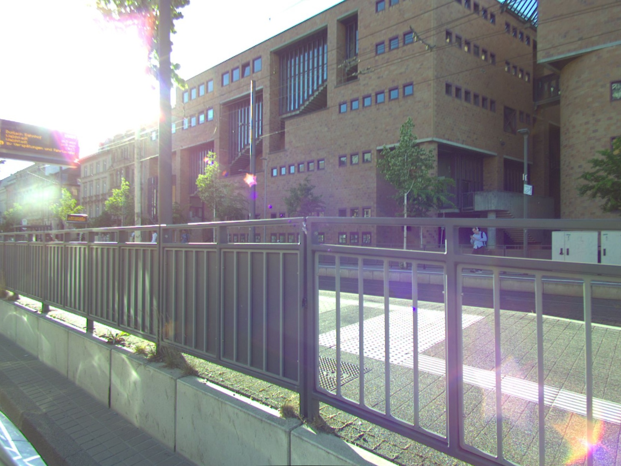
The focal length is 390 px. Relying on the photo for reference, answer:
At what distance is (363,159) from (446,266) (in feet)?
60.4

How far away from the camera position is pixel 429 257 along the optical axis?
14.9 m

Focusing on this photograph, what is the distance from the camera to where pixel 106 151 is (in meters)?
63.8

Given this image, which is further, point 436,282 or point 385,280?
point 385,280

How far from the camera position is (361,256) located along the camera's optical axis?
16785 mm

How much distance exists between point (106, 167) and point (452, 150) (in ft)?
188

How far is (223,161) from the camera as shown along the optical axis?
44.7 meters

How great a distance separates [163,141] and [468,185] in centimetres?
3708

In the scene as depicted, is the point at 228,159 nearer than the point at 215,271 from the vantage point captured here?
No

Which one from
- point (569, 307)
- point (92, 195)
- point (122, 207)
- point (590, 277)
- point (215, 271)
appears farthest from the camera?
point (92, 195)

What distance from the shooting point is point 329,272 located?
46.6ft

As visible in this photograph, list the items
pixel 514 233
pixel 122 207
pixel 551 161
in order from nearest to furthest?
pixel 122 207 → pixel 514 233 → pixel 551 161

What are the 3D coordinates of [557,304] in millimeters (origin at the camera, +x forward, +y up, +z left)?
(8288, -1477, -5253)

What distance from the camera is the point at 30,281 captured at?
5.02m

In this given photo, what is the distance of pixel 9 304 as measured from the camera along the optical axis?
525 cm

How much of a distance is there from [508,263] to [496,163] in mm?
22366

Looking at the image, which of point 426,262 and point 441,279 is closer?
point 441,279

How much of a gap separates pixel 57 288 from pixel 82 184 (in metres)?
79.2

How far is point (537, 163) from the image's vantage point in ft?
124

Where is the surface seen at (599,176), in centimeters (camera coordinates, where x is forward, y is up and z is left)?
(1925, 270, -1431)

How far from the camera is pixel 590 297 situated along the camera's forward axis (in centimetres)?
913

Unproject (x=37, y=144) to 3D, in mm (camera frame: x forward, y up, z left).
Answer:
(8596, 1922, 6096)

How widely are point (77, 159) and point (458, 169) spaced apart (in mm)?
28575
